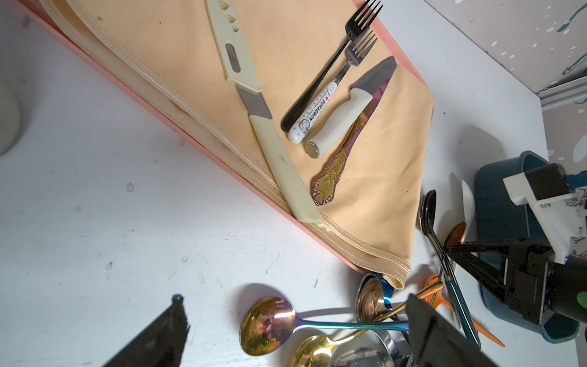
Looking from the camera, how much further away is pixel <309, 192> than pixel <144, 84>? Report lengths in mm. -> The camera's distance to pixel <309, 192> is greater than its distance to pixel <144, 84> by 55 millimeters.
Need to know if pixel <41, 335> is further from the camera than pixel <439, 284>. Return a boolean. -> False
Does pixel <257, 282> lie beyond 300 millimeters of the camera? Return a boolean. -> False
How far apart are pixel <309, 192> and pixel <42, 168> in real space, point to point? Report lengths in mm. -> The direct distance between pixel <309, 192> and pixel <42, 168> works out to 187 millimeters.
So how far away from us is pixel <467, 255> in this picture? Report lengths in mm. -> From the viewpoint of this photo, pixel <467, 255> is 287 millimeters away.
How much distance lies between pixel <41, 335> and pixel <257, 282>, point to point? Report lengths in mm. -> The distance separating pixel <41, 335> and pixel <257, 282> is roughly 128 millimeters.
